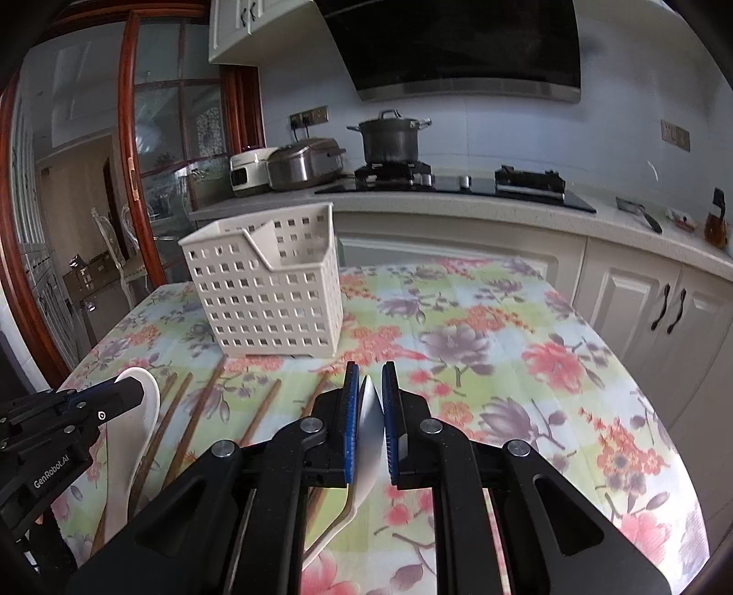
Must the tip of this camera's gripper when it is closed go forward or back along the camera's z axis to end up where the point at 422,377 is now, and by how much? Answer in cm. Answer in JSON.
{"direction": "forward", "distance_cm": 13.3}

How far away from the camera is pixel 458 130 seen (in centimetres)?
96.6

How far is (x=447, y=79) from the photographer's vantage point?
786 mm

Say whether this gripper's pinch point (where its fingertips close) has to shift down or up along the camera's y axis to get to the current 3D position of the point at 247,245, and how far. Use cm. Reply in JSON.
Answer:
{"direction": "up", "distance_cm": 8.8}

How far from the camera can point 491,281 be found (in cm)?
42.6

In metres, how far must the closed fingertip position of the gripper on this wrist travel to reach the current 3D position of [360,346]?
0.185

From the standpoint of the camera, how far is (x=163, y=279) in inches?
45.77

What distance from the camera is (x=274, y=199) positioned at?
2.944ft

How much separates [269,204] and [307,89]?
0.857m

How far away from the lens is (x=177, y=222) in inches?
48.30

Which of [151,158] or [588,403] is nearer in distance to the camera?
[588,403]

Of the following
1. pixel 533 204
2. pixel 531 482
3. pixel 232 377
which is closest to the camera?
pixel 531 482

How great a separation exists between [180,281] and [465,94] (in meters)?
1.660

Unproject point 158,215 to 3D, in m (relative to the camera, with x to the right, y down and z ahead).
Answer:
(-1.073, -0.444, 1.105)

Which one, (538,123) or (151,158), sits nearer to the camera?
(538,123)

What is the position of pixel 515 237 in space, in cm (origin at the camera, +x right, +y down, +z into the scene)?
(32.8, -14.6, 56.0)

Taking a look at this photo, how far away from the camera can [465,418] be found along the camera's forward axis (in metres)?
0.214

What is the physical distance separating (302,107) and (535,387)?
62.49 inches

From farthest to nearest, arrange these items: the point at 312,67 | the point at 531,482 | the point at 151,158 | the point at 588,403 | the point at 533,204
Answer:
the point at 312,67 > the point at 151,158 > the point at 533,204 > the point at 588,403 > the point at 531,482

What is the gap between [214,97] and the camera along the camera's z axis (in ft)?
3.796

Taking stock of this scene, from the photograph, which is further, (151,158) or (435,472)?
(151,158)

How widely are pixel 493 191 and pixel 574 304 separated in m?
0.362

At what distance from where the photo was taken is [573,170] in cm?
80.5

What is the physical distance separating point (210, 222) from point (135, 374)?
3.874ft

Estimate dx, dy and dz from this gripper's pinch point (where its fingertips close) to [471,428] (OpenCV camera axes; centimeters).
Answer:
(8.3, 6.6, 7.5)

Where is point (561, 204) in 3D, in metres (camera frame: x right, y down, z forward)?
(0.463, -0.234, 0.533)

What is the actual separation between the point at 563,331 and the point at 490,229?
0.353 m
